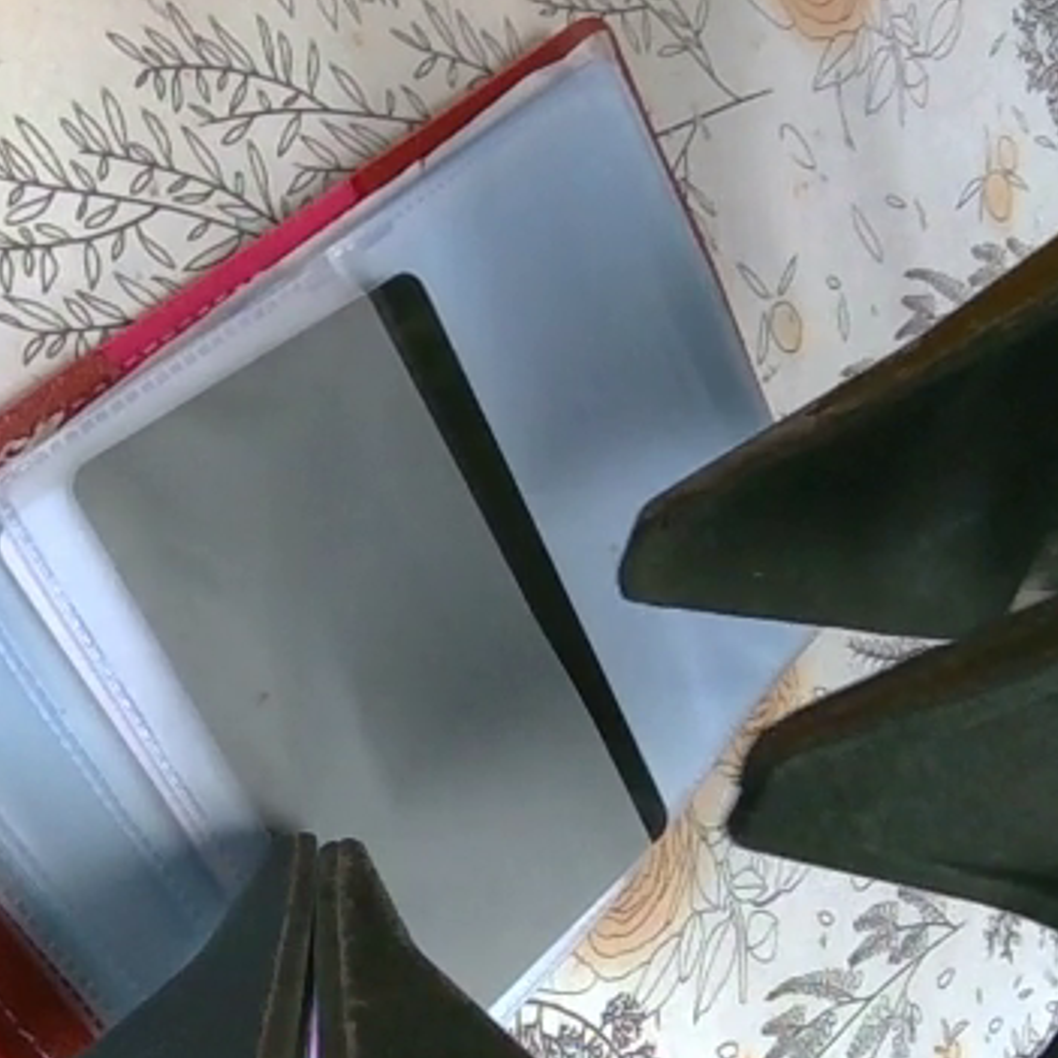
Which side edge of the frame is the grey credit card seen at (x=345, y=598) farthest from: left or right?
right
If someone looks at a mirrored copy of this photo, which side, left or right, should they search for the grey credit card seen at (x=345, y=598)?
right
